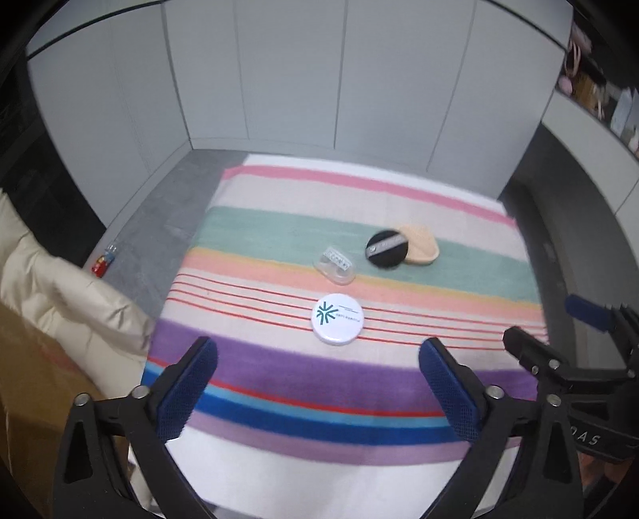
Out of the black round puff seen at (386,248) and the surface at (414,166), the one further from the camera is the surface at (414,166).
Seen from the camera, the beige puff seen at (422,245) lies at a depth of 30.8 centimetres.
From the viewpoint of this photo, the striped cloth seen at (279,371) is 23.6 centimetres away.
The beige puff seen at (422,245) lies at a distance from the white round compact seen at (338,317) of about 15.6 centimetres.
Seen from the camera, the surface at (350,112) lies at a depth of 91.7 centimetres.
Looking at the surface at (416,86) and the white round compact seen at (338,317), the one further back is the surface at (416,86).
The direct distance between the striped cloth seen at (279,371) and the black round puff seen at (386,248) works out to 19.2 centimetres.
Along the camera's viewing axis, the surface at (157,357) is 22.9 centimetres out.
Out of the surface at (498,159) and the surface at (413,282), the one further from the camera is the surface at (498,159).
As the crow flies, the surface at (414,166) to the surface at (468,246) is 89.0 centimetres.
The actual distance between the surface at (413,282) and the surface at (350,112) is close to 94.2 centimetres.
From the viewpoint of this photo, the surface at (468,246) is 33.5 centimetres away.
